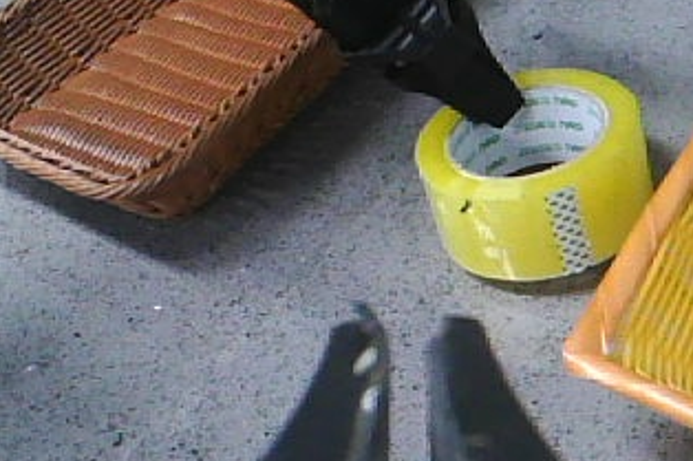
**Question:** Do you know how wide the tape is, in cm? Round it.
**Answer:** 10 cm, roughly.

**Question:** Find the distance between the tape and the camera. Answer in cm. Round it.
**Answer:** The camera is 48 cm from the tape.

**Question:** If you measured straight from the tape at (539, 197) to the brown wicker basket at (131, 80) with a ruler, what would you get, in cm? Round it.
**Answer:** 34 cm

